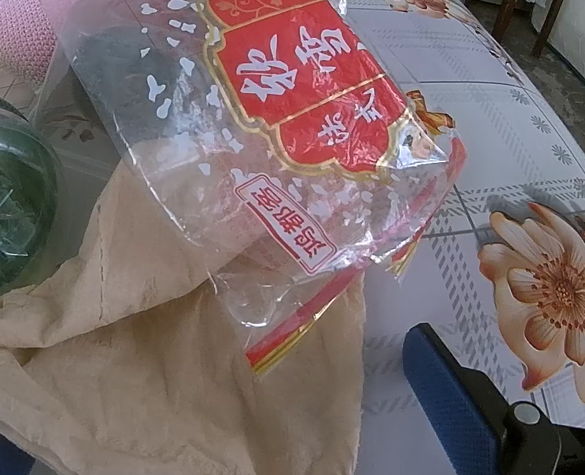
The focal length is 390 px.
Query: Out of pixel (531, 101) and pixel (518, 256), which one is the farther away?
A. pixel (518, 256)
B. pixel (531, 101)
Result: B. pixel (531, 101)
Query: How far away does pixel (351, 192) sit from the point where this was shot?
A. 223 mm
B. 425 mm
C. 117 mm
D. 810 mm
Result: C. 117 mm
Query: Can you tell how far pixel (129, 333) is from the camera?
A. 100 mm
B. 181 mm
C. 55 mm
D. 329 mm
Result: A. 100 mm
Query: Compared to pixel (191, 345), how much farther from the lens is pixel (477, 226)?
A. 88 mm
B. 53 mm
C. 148 mm
Result: B. 53 mm
